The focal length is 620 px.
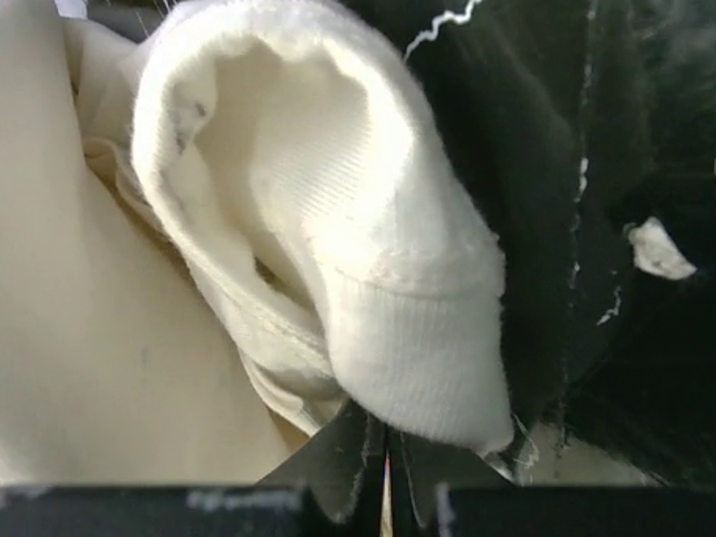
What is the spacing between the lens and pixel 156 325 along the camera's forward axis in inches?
6.15

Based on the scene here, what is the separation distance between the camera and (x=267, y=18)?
83mm

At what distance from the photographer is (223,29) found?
85 millimetres

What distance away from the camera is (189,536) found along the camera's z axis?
33 mm

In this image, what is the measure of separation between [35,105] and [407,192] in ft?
0.351

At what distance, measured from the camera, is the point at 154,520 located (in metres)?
0.033

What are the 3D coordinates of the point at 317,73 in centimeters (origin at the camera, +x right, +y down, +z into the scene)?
(-0.5, -2.7, 8.5)

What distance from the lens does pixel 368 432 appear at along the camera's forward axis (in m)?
0.098

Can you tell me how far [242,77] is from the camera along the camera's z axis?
0.297 feet

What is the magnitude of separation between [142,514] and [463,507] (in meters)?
0.018

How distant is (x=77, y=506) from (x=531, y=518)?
2.5cm

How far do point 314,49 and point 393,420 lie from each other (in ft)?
0.184

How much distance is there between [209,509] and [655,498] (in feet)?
0.081

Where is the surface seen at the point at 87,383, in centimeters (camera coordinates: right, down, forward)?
(-6.1, 2.6, 14.2)

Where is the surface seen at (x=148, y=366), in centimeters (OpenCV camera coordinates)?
(-5.1, 2.4, 15.2)

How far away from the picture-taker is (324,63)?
84mm

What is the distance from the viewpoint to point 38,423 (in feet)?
0.437
